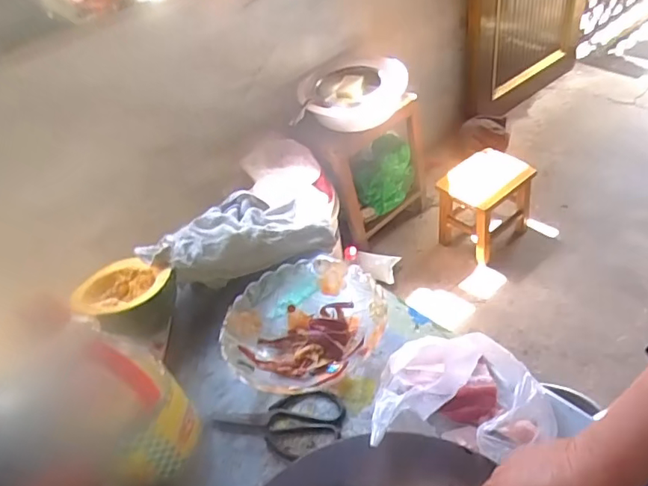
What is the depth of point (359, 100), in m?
1.577
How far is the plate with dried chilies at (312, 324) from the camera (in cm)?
74.1
